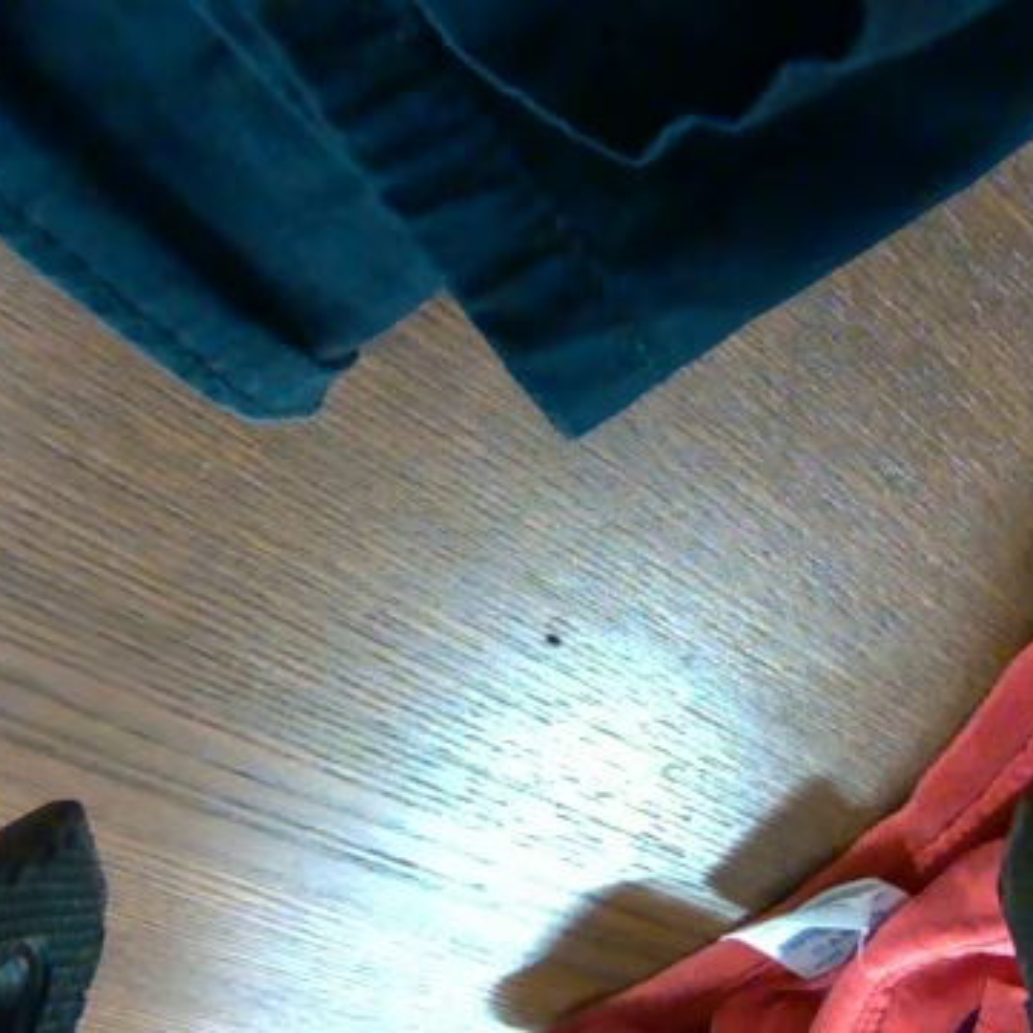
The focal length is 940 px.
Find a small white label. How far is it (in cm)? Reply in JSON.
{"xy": [807, 936], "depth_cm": 20.3}
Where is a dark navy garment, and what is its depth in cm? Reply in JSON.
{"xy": [265, 167], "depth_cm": 9.0}
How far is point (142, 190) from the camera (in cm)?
8.8
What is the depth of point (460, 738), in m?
0.171
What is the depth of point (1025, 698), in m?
0.182
